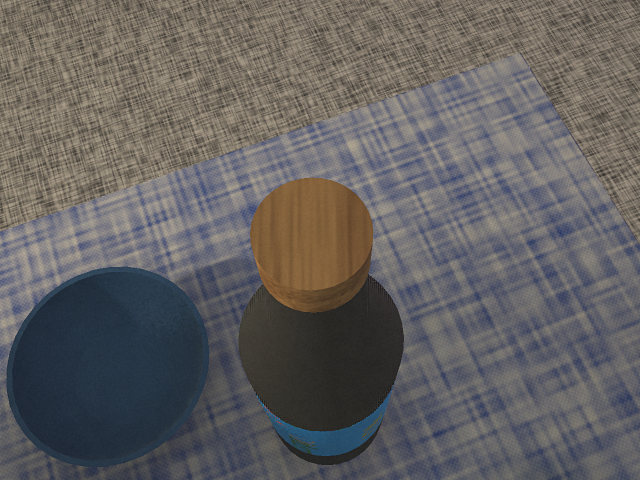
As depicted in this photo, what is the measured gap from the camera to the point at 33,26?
1.562m

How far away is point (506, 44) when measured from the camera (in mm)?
1510

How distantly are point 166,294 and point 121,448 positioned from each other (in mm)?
82

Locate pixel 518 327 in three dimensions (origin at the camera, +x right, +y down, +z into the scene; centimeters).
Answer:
(11.1, 4.9, 40.1)

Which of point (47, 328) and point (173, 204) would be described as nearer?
point (47, 328)

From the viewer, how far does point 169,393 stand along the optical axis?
0.386m

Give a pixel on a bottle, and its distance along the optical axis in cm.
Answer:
(319, 322), 19.3 cm

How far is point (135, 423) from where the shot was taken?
38.0 cm

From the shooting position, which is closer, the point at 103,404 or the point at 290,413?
the point at 290,413

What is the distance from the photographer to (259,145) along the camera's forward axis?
0.452 metres

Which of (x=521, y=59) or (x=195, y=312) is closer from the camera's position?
(x=195, y=312)

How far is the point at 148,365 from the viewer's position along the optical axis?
0.393m

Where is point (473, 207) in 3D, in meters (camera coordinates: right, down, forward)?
(0.092, -0.020, 0.431)

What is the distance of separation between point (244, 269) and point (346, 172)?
8.8cm

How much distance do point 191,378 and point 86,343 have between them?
0.067 meters

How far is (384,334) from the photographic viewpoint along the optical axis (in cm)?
23.7

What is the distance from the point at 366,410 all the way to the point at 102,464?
0.158 metres

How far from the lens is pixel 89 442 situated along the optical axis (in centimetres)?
36.7
